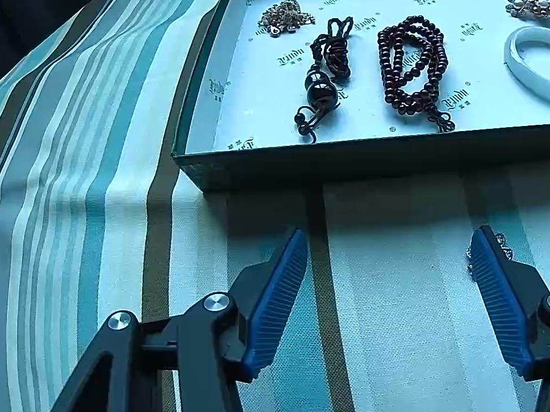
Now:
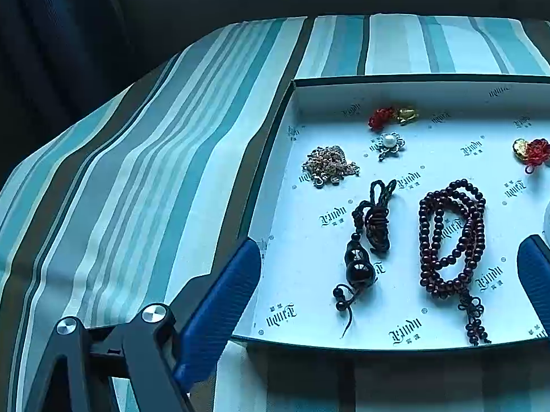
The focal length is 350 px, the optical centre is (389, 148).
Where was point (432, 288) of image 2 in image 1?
[397, 103]
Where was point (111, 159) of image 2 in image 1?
[64, 63]
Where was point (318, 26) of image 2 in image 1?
out of view
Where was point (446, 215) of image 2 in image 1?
[406, 48]
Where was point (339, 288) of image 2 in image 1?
[300, 112]
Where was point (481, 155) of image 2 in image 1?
[435, 4]
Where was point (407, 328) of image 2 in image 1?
hidden
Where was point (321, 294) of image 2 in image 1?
[282, 123]
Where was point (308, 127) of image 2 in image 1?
out of view
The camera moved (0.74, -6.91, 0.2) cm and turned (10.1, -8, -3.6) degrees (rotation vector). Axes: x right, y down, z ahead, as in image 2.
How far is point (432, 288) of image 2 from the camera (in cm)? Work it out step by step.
Match in image 1: (397, 103)
Lens distortion: too large to triangulate
Depth ~ 18.4 cm
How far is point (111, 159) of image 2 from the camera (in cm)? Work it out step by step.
Match in image 1: (64, 63)
Lens distortion: too large to triangulate
Depth ~ 27.3 cm
